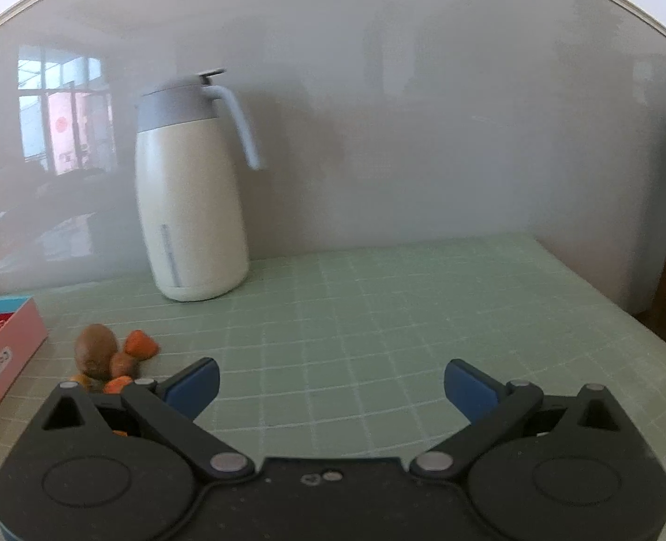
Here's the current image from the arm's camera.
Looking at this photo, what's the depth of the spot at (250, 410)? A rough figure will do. 24 cm.
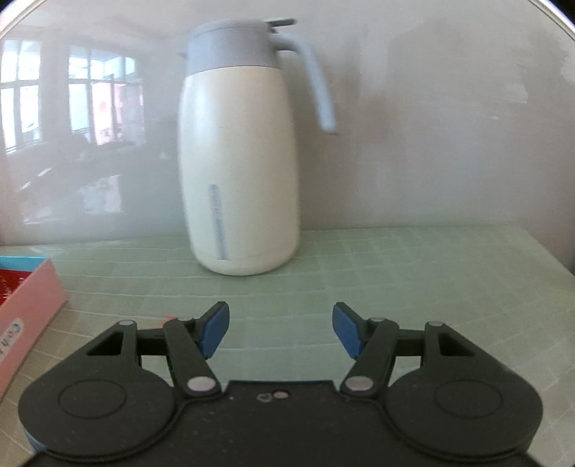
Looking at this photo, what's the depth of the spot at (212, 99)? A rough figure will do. 21 cm.
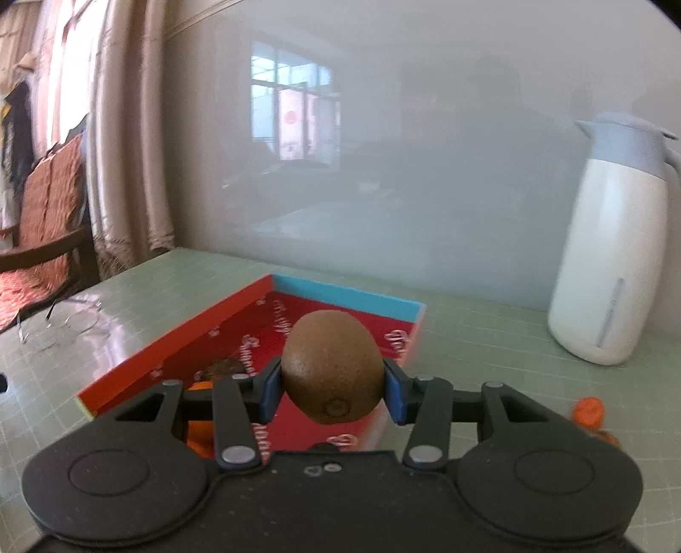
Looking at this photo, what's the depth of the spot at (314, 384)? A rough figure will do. 10 cm.
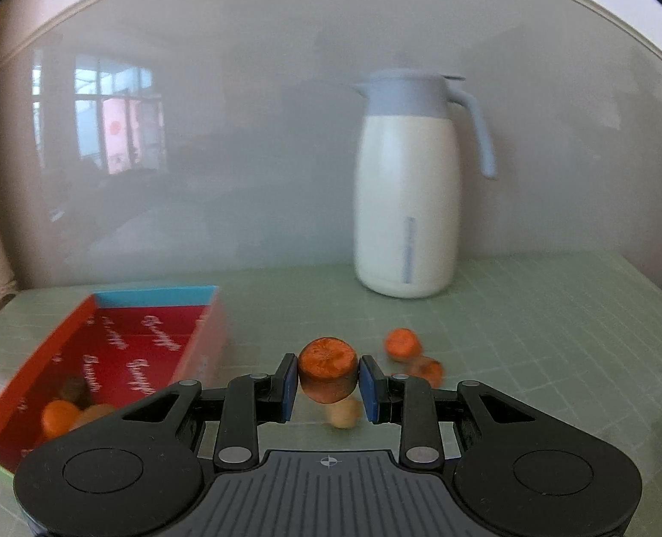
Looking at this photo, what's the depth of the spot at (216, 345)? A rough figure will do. 27 cm.
